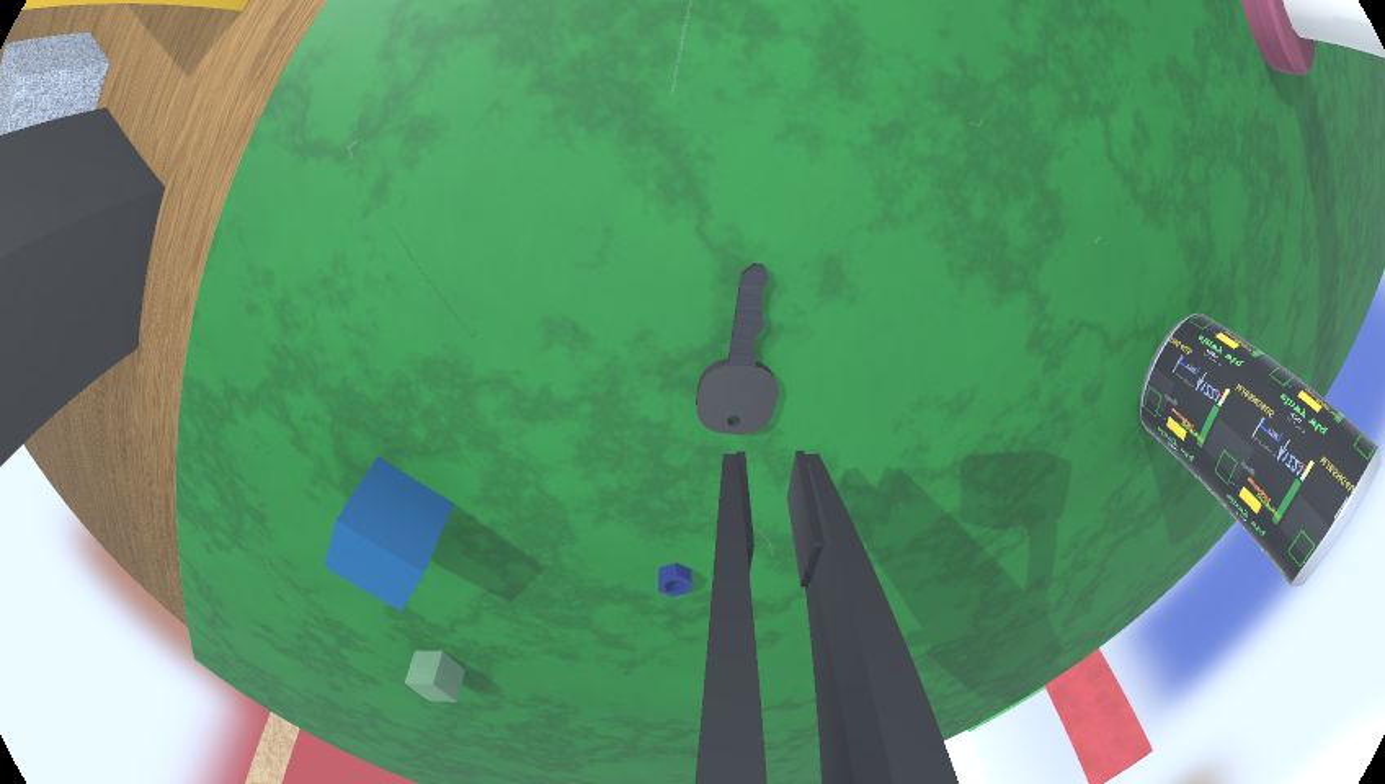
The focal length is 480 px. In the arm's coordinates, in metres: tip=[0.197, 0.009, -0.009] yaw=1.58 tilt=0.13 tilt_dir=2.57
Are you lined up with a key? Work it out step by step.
Key: at (740, 373)
Where the gripper would land: (737, 371)
Gap right in the picture ≈ 0.002 m
Gap up in the picture ≈ 0.000 m
Picture right, in the arm's axes = (cos(yaw), sin(yaw)) = (cos(1.58), sin(1.58)) = (-0.009, 1.000)
Picture up, in the arm's axes = (-sin(yaw), cos(yaw)) = (-1.000, -0.009)
Move = gap right × picture right + gap up × picture up = 0.002 × (-0.009, 1.000) + 0.000 × (-1.000, -0.009) = (0.000, 0.002) m
Goal = tip + move = (0.197, 0.009) + (0.000, 0.002) = (0.197, 0.011) m
Length of the move = √(0.000² + 0.002²) = 0.002 m
Lined up (within 0.02 m)? 0.002 < 0.02, so yes
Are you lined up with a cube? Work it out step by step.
Cube: at (387, 533)
Where the gripper would land: (737, 371)
Gap right in the picture ≈ -0.113 m
Gap up in the picture ≈ -0.043 m
Picture right, in the arm's axes = (cos(yaw), sin(yaw)) = (cos(1.58), sin(1.58)) = (-0.009, 1.000)
Picture up, in the arm's axes = (-sin(yaw), cos(yaw)) = (-1.000, -0.009)
Move = gap right × picture right + gap up × picture up = -0.113 × (-0.009, 1.000) + (-0.043) × (-1.000, -0.009) = (0.044, -0.113) m
Goal = tip + move = (0.197, 0.009) + (0.044, -0.113) = (0.241, -0.104) m
Length of the move = √(0.044² + (-0.113)²) = 0.121 m
Lined up (within 0.02 m)? 0.121 ≥ 0.02, so no
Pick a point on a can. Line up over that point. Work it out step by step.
Can: at (1206, 441)
Where the gripper would land: (737, 371)
Gap right in the picture ≈ 0.194 m
Gap up in the picture ≈ -0.012 m
Picture right, in the arm's axes = (cos(yaw), sin(yaw)) = (cos(1.58), sin(1.58)) = (-0.009, 1.000)
Picture up, in the arm's axes = (-sin(yaw), cos(yaw)) = (-1.000, -0.009)
Move = gap right × picture right + gap up × picture up = 0.194 × (-0.009, 1.000) + (-0.012) × (-1.000, -0.009) = (0.010, 0.194) m
Goal = tip + move = (0.197, 0.009) + (0.010, 0.194) = (0.207, 0.203) m
Length of the move = √(0.010² + 0.194²) = 0.194 m
Lined up before moving (within 0.02 m)? 0.194 ≥ 0.02, so no
